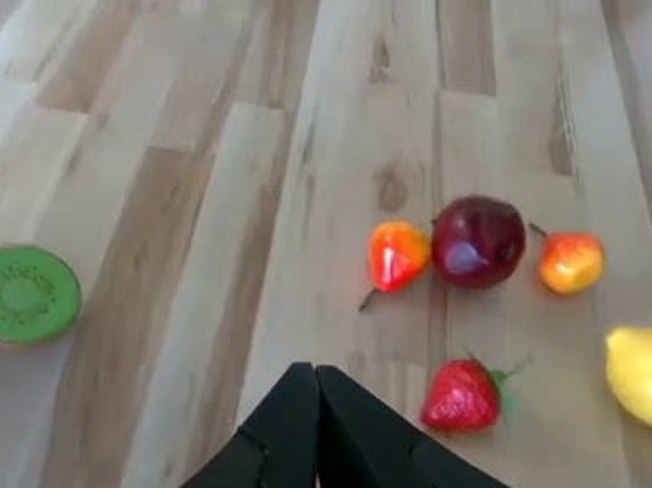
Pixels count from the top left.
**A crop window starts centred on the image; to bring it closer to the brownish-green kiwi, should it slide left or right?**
left

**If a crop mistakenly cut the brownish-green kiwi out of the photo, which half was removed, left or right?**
left

